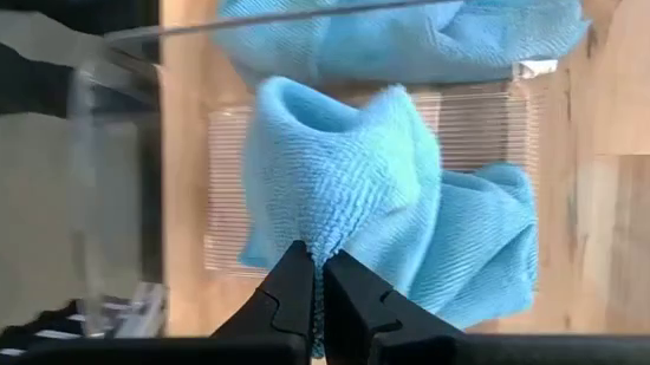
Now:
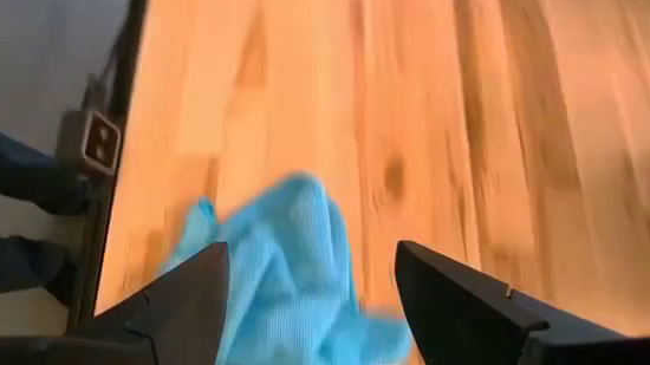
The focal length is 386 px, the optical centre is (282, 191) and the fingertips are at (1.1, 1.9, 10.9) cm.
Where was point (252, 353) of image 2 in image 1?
[356, 37]
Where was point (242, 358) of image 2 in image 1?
[343, 48]
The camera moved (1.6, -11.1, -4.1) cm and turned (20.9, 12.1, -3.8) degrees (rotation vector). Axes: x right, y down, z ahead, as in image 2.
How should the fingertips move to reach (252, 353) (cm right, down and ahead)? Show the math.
Match in image 1: (356, 37)
Lens distortion: small
Without the rotation = (356, 37) rotated by (-20.9, -12.1, 3.8) degrees = (275, 189)
Parallax in y = 189 - 353 = -164 px
Pixels from centre = 189 - 191 = -2 px
Depth = (focal length * move down - pixels from centre * move ahead) / parallax = (386 * (-11.1) - (-2) * (-4.1)) / (-164) = (-4284.6 - 8.2) / (-164) = -4292.8 / (-164) = 26.2 cm
Right of the camera = (x - centre x) * depth / focal length = (252 - 282) * 26.2 / 386 = -2.0 cm
Down from the camera = (y - centre y) * depth / focal length = (353 - 191) * 26.2 / 386 = 11.0 cm
Offset = (right, down, depth) - fingertips = (-2.0, 11.0, 26.2) - (1.1, 1.9, 10.9) = (-3.1, 9.1, 15.3) cm
Between the fingers? no
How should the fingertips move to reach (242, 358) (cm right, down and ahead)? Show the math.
Match in image 1: (343, 48)
Lens distortion: small
Without the rotation = (343, 48) rotated by (-20.9, -12.1, 3.8) degrees = (263, 197)
Parallax in y = 197 - 358 = -161 px
Pixels from centre = 197 - 191 = 6 px
Depth = (focal length * move down - pixels from centre * move ahead) / parallax = (386 * (-11.1) - 6 * (-4.1)) / (-161) = (-4284.6 - (-24.6)) / (-161) = -4260 / (-161) = 26.5 cm
Right of the camera = (x - centre x) * depth / focal length = (242 - 282) * 26.5 / 386 = -2.7 cm
Down from the camera = (y - centre y) * depth / focal length = (358 - 191) * 26.5 / 386 = 11.5 cm
Offset = (right, down, depth) - fingertips = (-2.7, 11.5, 26.5) - (1.1, 1.9, 10.9) = (-3.8, 9.6, 15.6) cm
Between the fingers? no
